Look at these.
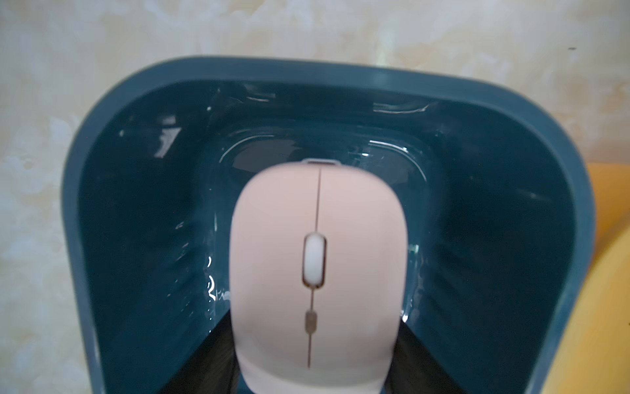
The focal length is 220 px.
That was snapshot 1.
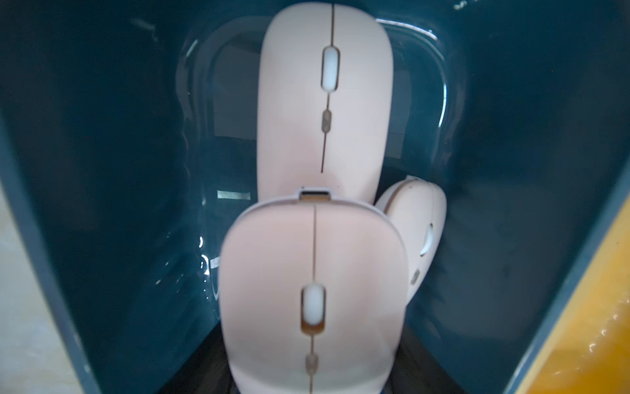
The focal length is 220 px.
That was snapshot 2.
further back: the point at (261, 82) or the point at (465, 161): The point at (465, 161).
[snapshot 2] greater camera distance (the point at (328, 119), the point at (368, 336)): The point at (328, 119).
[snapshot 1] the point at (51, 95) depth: 124 millimeters.
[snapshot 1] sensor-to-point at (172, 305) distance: 118 millimeters.
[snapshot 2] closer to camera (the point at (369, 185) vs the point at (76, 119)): The point at (76, 119).
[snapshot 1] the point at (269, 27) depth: 113 millimeters.
